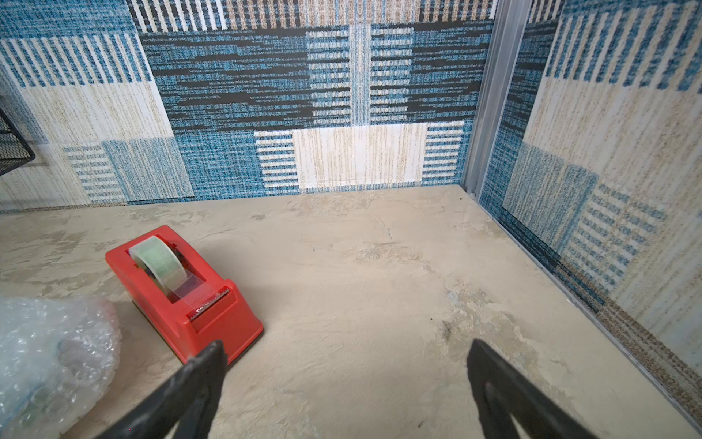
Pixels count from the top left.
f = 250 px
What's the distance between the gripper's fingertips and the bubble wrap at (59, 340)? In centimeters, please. Around 19.6 centimeters, I'd say.
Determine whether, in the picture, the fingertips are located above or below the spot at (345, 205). In the picture, the fingertips are below the spot at (345, 205).
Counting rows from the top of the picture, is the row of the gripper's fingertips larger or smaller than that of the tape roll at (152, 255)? The row number is larger for the gripper's fingertips.
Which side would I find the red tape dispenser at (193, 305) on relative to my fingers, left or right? My answer: left.
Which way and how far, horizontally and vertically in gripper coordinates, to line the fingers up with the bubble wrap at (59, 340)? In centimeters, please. It's 18.5 centimeters left and 4.8 centimeters down in the gripper's frame.
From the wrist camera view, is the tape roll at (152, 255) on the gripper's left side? yes
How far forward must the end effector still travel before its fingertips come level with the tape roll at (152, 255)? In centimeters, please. Roughly 11.5 centimeters ahead of the tips.
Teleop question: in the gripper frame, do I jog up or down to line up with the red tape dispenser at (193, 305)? You'd move down.
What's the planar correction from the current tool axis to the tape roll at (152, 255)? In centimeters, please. The alignment correction needed for the tape roll at (152, 255) in the end effector's frame is 17.2 centimeters left and 3.6 centimeters down.
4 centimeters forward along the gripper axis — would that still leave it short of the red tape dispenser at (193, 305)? yes
